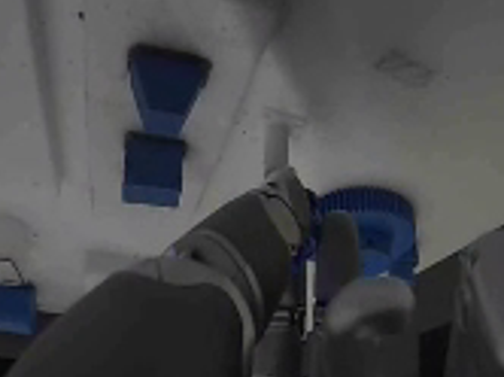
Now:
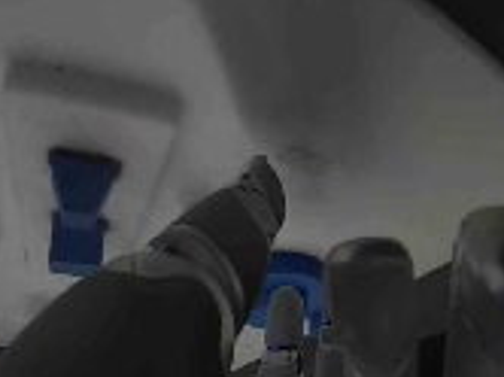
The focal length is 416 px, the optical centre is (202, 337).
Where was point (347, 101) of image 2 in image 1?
out of view
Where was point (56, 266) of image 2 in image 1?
[130, 196]
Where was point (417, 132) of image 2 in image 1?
out of view
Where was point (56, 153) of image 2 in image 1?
[138, 51]
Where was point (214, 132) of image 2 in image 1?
[308, 30]
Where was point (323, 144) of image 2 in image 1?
[423, 50]
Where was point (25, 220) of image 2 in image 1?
[95, 144]
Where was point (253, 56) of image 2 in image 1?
out of view
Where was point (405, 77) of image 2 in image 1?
out of view
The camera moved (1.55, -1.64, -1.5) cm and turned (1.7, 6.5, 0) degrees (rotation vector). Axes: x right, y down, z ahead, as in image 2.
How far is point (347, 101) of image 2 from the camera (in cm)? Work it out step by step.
Match in image 1: out of view, so can't triangulate
Depth ~ 11.5 cm
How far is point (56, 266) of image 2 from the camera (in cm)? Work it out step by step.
Match in image 1: (130, 196)
Lens distortion: too large to triangulate
Depth ~ 16.0 cm
